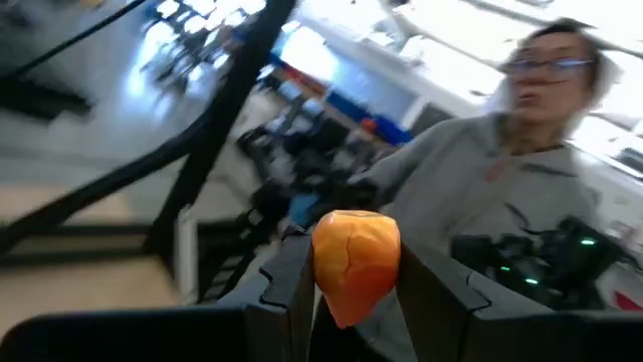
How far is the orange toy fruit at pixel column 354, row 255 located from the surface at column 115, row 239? Roughly 21.6 in.
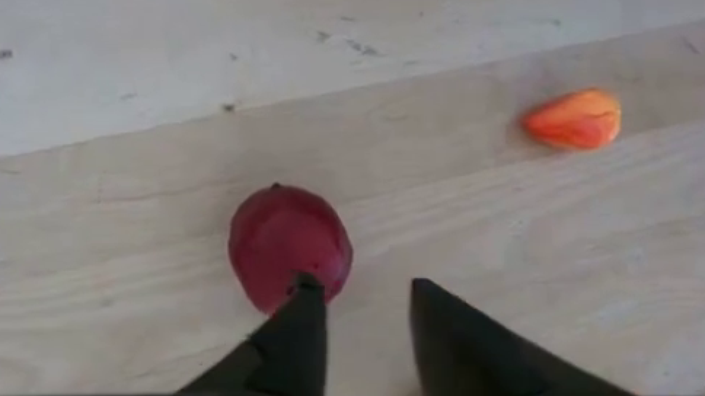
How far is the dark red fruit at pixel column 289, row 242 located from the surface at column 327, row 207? Roughly 0.8 in.
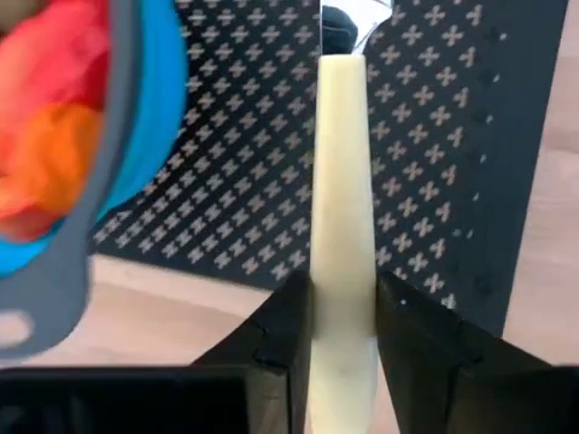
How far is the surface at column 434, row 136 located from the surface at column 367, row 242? Roughly 3.3 in.
